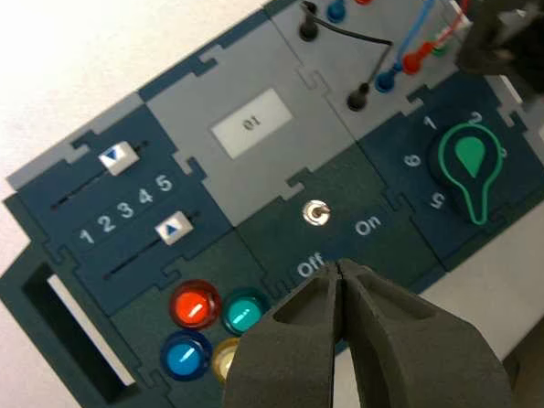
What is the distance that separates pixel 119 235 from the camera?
0.877ft

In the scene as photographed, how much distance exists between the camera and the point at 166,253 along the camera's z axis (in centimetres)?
26.6

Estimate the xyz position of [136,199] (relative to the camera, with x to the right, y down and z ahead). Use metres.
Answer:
(-0.087, -0.003, 0.267)

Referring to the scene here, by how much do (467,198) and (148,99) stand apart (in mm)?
216

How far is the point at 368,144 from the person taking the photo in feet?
0.86

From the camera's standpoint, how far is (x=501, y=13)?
7.30 inches

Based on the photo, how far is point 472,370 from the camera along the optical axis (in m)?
0.07

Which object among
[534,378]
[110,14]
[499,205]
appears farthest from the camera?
[534,378]

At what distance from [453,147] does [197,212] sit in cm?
17.0

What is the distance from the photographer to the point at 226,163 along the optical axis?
10.51 inches

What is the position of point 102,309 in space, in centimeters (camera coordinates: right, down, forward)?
(-10.9, 6.9, 26.7)

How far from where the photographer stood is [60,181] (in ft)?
0.88

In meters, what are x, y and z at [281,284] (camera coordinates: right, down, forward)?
(0.007, 0.054, 0.264)

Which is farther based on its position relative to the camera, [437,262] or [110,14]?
[110,14]

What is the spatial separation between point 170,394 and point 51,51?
293 millimetres

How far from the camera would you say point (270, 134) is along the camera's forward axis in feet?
0.87

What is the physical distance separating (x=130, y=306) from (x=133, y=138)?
0.11 metres

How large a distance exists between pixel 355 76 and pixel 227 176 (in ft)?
0.36

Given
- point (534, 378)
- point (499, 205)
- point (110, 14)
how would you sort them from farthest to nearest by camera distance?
point (534, 378) → point (110, 14) → point (499, 205)

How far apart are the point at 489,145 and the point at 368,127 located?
79 millimetres

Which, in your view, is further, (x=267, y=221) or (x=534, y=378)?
(x=534, y=378)

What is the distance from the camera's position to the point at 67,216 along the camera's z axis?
0.27 m
